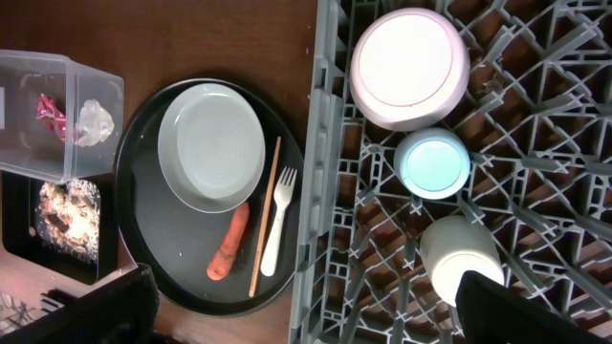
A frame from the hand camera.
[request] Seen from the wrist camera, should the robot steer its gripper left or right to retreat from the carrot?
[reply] right
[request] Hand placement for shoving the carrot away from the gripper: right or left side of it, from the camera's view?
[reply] right
